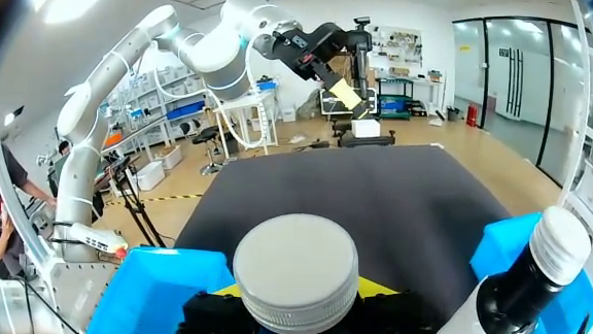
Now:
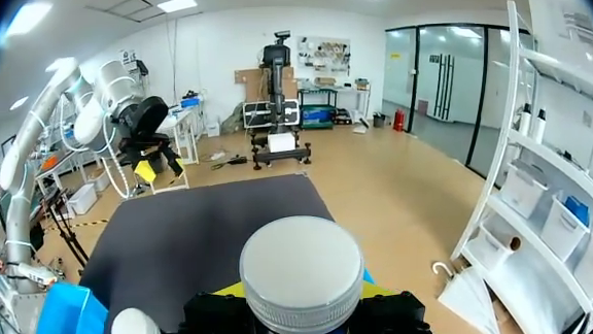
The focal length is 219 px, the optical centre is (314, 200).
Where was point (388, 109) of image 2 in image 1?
[460, 103]
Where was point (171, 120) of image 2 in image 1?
[251, 98]
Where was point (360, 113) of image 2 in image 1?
[435, 106]
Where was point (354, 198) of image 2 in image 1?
hidden
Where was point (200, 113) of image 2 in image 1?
[274, 98]
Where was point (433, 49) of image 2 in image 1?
[501, 43]
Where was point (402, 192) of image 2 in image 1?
hidden
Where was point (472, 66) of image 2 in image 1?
[539, 61]
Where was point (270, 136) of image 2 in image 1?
[354, 122]
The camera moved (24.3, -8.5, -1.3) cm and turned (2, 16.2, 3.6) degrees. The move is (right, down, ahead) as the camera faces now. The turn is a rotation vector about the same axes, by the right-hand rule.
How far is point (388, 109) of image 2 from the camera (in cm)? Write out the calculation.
Match in image 1: (460, 103)
Lens distortion: too large to triangulate
Depth by eye ≈ 443.9 cm
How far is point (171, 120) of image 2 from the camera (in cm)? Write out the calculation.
Match in image 1: (251, 98)
Lens distortion: too large to triangulate
Depth by eye ≈ 175.2 cm
